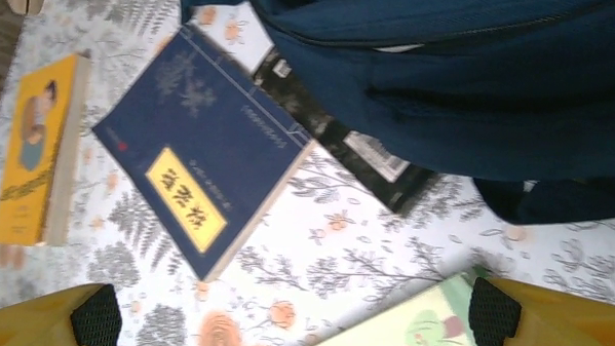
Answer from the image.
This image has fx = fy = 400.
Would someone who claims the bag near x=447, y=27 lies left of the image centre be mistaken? yes
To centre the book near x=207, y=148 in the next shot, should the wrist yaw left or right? left
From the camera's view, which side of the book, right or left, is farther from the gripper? left
